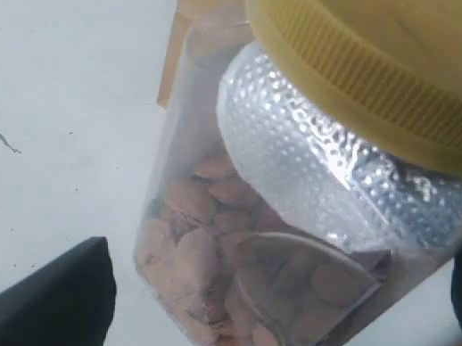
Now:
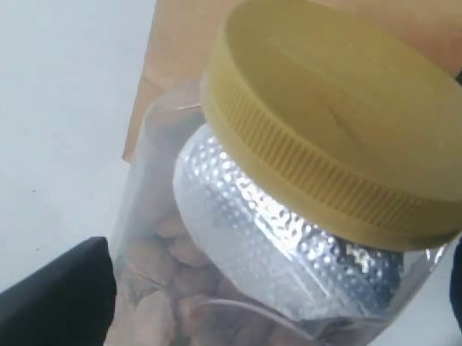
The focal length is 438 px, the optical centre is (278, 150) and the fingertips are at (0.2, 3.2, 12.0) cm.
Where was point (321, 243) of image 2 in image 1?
[379, 169]
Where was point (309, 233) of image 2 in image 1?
[366, 157]
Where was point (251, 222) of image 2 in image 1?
[303, 147]
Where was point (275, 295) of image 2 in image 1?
[326, 226]
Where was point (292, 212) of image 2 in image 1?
[349, 133]
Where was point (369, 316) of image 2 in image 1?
[429, 248]
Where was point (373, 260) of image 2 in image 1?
[435, 189]
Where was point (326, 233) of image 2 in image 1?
[386, 156]
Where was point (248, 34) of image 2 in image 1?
out of view
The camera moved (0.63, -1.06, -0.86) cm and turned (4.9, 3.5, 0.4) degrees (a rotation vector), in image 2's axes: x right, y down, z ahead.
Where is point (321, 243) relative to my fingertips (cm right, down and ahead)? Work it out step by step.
In image 1: (379, 169)
Lens distortion: small
Corrected for the turn = (379, 169) rotated by (-4.9, -3.5, -0.4) degrees = (352, 206)
Disparity in y = 206 - 243 = -37 px
Pixels from centre = 206 - 150 = 56 px
Depth = (focal length * move down - pixels from centre * move ahead) / disparity = (438 * (-1.06) - 56 * (-0.86)) / (-37) = (-464.28 - (-48.16)) / (-37) = -416.12 / (-37) = 11.2 cm
Right of the camera = (x - centre x) * depth / focal length = (321 - 278) * 11.2 / 438 = 1.1 cm
Down from the camera = (y - centre y) * depth / focal length = (243 - 150) * 11.2 / 438 = 2.4 cm
From the fingertips = (right, down, depth) - fingertips = (1.1, 2.4, 11.2) - (0.2, 3.2, 12.0) = (0.9, -0.8, -0.8) cm
Between the fingers? maybe
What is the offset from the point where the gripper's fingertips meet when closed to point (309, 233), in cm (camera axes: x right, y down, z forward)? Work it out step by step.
In image 1: (366, 157)
Lens distortion: small
Corrected for the turn = (366, 157) rotated by (-4.9, -3.5, -0.4) degrees = (339, 194)
Disparity in y = 194 - 233 = -39 px
Pixels from centre = 194 - 150 = 44 px
Depth = (focal length * move down - pixels from centre * move ahead) / disparity = (438 * (-1.06) - 44 * (-0.86)) / (-39) = (-464.28 - (-37.84)) / (-39) = -426.44 / (-39) = 10.9 cm
Right of the camera = (x - centre x) * depth / focal length = (309 - 278) * 10.9 / 438 = 0.8 cm
Down from the camera = (y - centre y) * depth / focal length = (233 - 150) * 10.9 / 438 = 2.1 cm
From the fingertips = (right, down, depth) - fingertips = (0.8, 2.1, 10.9) - (0.2, 3.2, 12.0) = (0.6, -1.1, -1.1) cm
Between the fingers? maybe
